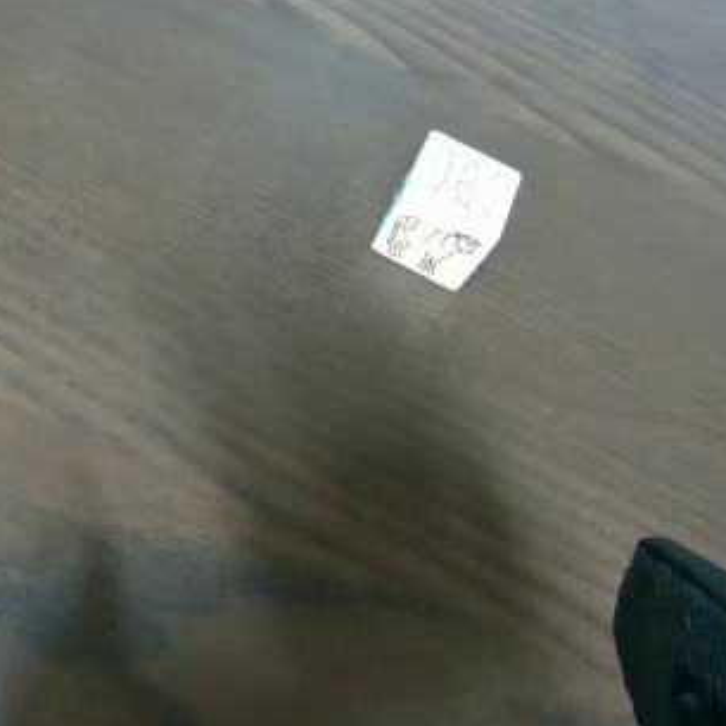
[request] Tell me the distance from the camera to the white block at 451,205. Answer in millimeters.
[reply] Roughly 218 mm
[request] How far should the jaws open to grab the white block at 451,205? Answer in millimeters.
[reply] Roughly 31 mm
